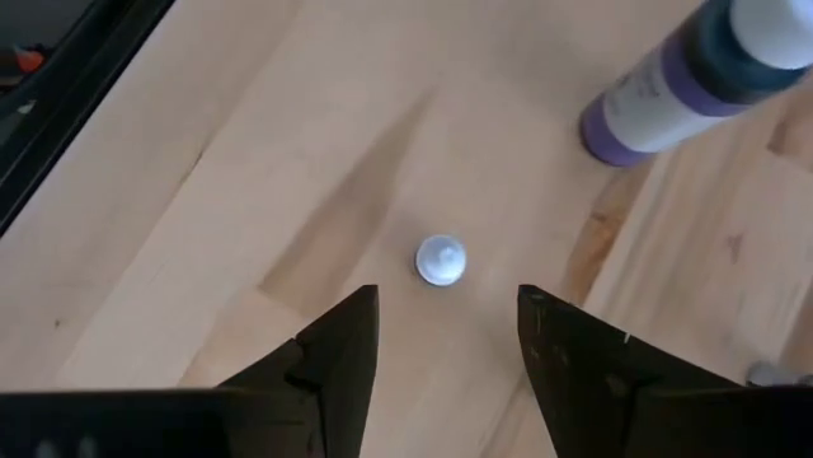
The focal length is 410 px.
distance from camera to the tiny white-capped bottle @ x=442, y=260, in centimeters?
Roughly 14.0 centimeters.

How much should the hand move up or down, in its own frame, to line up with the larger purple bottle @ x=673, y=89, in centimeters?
For the arm to point straight at the larger purple bottle @ x=673, y=89, its up/down shift in the end effector's frame is 5.2 centimeters up.

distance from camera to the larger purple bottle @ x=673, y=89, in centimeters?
Roughly 13.0 centimeters.

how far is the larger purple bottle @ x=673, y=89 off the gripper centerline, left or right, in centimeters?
Roughly 7.2 centimeters to the right for the larger purple bottle @ x=673, y=89.

